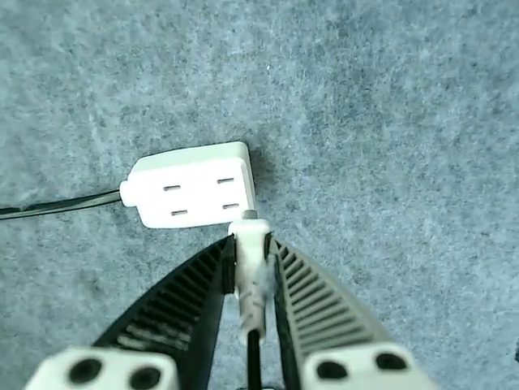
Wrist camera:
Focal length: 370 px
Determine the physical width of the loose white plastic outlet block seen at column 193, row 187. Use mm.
33 mm
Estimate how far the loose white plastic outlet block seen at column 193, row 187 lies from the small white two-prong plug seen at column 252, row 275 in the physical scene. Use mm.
46 mm
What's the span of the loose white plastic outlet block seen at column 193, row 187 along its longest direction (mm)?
56 mm
